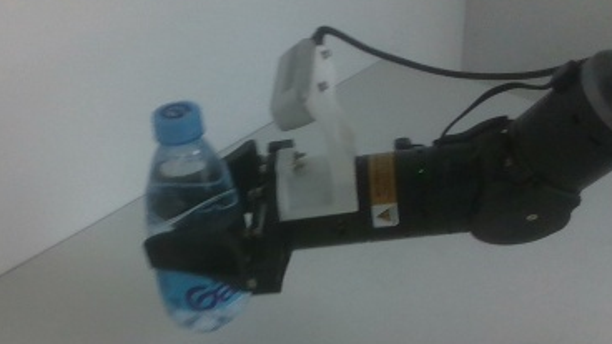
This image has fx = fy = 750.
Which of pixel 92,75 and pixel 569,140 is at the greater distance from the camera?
Pixel 92,75.
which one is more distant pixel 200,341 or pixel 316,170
Pixel 200,341.
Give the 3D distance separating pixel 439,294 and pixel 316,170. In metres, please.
0.189 m.
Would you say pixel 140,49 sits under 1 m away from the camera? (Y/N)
Y.
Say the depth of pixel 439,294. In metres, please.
0.601 m.
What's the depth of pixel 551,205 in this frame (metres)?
0.443 m.
